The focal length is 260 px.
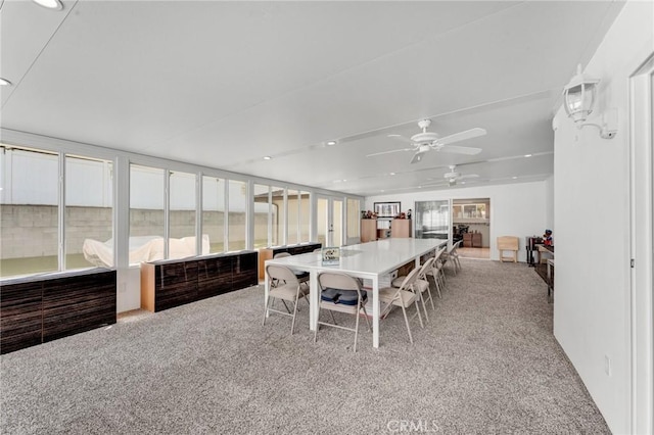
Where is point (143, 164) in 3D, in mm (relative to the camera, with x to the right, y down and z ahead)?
(-3068, -880, 4270)

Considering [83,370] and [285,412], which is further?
[83,370]

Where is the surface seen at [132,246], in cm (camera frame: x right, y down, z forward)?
(-319, 48, 418)

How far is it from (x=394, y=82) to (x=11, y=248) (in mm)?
4788

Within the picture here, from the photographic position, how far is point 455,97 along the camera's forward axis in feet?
7.54

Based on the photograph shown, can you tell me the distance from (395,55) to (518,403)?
2.59 meters

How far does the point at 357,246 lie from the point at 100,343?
3984 mm

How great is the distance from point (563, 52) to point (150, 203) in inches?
214

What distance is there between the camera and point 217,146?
12.4 feet

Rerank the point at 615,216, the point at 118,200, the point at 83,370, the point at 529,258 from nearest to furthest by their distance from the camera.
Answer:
the point at 615,216 < the point at 83,370 < the point at 118,200 < the point at 529,258

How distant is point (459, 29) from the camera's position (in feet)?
4.79

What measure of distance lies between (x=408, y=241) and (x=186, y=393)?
549cm

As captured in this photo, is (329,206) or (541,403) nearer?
(541,403)

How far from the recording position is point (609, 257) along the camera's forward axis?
160cm

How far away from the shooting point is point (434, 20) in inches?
55.1

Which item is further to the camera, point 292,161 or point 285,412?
point 292,161

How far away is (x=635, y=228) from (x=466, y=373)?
160 cm

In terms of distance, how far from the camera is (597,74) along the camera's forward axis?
1.71 meters

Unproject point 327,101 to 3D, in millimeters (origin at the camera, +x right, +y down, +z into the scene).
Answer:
(5, -1074, 2363)

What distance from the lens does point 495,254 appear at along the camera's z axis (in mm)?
8219

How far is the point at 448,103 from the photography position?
241 cm

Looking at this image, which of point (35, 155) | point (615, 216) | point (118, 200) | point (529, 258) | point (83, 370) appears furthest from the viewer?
point (529, 258)

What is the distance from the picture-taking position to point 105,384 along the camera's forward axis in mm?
2135
